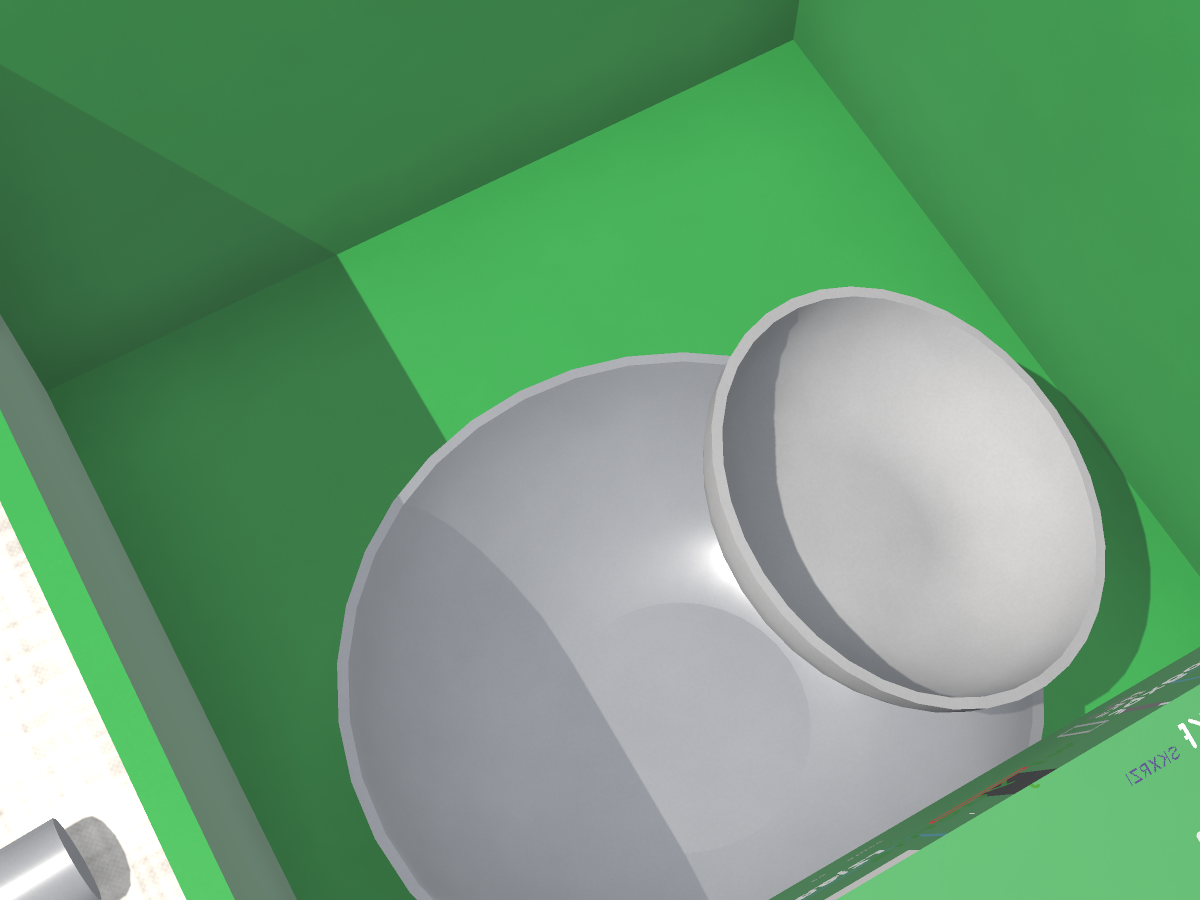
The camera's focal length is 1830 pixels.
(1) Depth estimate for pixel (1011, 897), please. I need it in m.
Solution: around 0.41 meters
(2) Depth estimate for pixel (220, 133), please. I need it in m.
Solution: around 0.53 meters
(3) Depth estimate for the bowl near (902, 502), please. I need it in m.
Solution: around 0.50 meters
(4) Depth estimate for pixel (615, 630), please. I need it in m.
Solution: around 0.56 meters
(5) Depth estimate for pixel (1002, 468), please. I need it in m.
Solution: around 0.51 meters
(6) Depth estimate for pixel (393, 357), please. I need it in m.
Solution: around 0.60 meters
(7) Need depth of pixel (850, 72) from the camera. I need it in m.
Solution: around 0.62 meters
